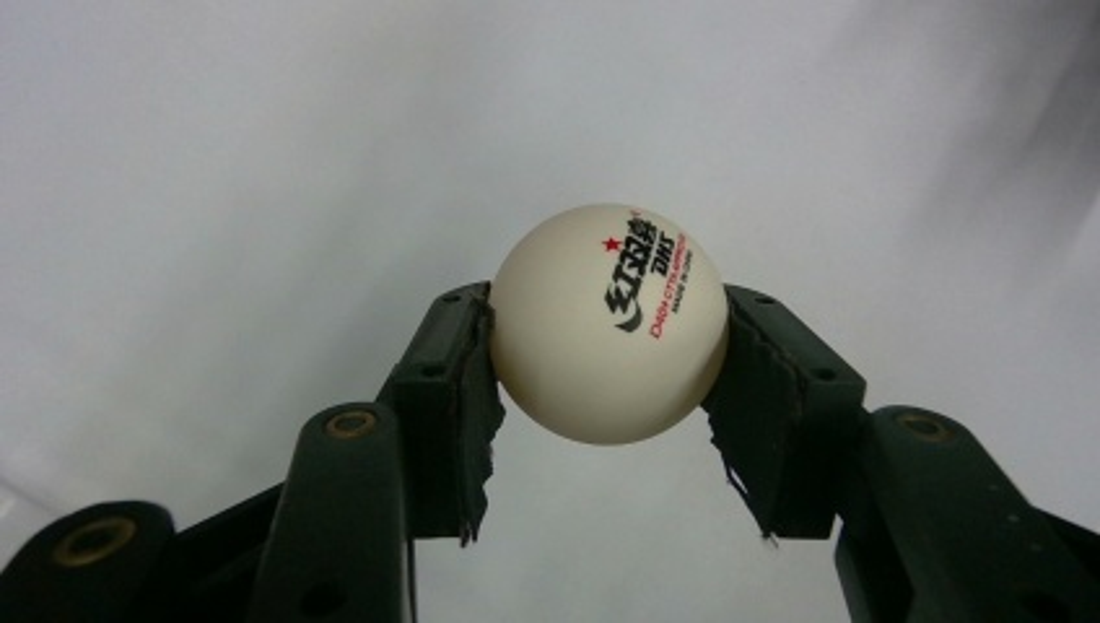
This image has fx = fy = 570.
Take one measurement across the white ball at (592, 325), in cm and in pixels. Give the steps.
True size ≈ 3.9 cm
Edge pixels: (494, 325), (727, 325)
Size in pixels = 727 − 494 = 233 px
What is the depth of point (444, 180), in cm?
22.9
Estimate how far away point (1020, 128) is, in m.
0.246
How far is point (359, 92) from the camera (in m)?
0.230
